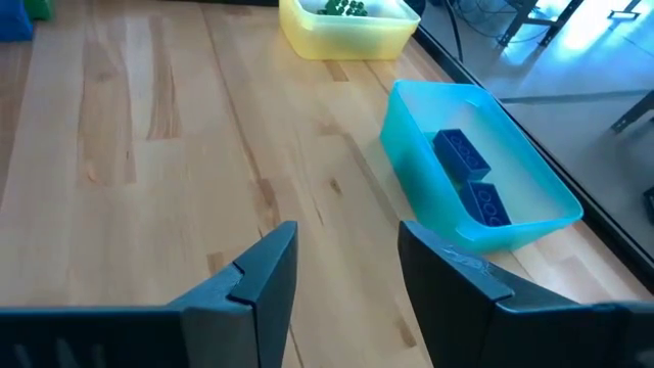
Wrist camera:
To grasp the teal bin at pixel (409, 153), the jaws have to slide right.
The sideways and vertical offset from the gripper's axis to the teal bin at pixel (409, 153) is 7.0 centimetres right and 3.2 centimetres down.
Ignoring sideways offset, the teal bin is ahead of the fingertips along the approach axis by 21.7 centimetres.
